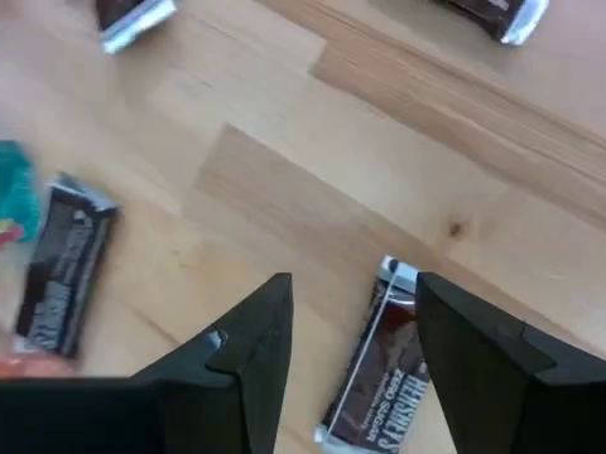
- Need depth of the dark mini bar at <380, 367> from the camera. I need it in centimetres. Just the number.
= 14.8
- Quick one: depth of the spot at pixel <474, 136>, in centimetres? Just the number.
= 13.5
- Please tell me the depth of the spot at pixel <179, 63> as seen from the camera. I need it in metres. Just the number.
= 0.162
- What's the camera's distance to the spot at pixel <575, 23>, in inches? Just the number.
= 4.9
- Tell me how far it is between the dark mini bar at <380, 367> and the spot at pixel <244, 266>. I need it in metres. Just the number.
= 0.064
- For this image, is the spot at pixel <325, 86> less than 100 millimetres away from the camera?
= no
